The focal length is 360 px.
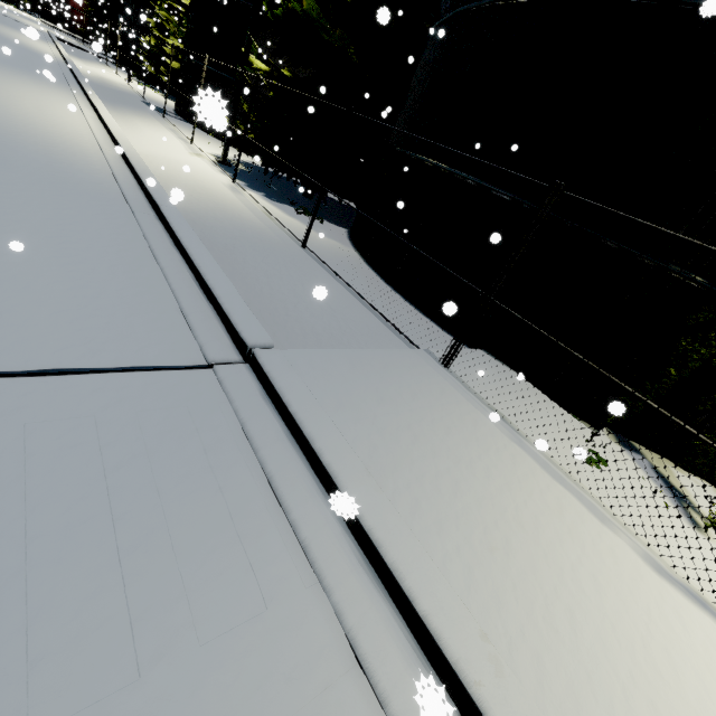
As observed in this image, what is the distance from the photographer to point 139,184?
25.8 feet

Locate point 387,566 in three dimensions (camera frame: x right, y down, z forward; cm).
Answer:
(21, 150, 257)

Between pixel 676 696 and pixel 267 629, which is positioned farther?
pixel 676 696

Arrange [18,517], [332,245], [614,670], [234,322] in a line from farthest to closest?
[332,245] > [234,322] > [614,670] > [18,517]

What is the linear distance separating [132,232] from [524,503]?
6.96m

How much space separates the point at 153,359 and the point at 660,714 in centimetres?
497

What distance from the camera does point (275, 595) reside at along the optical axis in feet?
7.68

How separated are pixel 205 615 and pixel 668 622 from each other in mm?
3935

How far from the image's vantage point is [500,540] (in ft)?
10.5

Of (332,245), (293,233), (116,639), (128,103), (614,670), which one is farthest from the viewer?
(128,103)

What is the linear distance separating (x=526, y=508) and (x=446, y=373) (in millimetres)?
2459

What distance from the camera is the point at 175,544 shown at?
2348mm

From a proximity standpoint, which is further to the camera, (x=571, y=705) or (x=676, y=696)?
(x=676, y=696)

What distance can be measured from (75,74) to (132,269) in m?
19.8

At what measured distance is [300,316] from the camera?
6004 mm

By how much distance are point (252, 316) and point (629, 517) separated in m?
5.33

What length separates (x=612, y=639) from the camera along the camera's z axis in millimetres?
2803

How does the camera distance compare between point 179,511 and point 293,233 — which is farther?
point 293,233

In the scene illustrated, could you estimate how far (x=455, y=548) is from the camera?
2.91 m

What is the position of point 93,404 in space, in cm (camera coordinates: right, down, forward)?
(-219, 38, 296)

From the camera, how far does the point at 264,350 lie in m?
4.09

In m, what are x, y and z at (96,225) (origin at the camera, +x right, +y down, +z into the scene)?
(-4.11, -2.09, 5.63)

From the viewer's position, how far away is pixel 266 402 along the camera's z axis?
3.74m
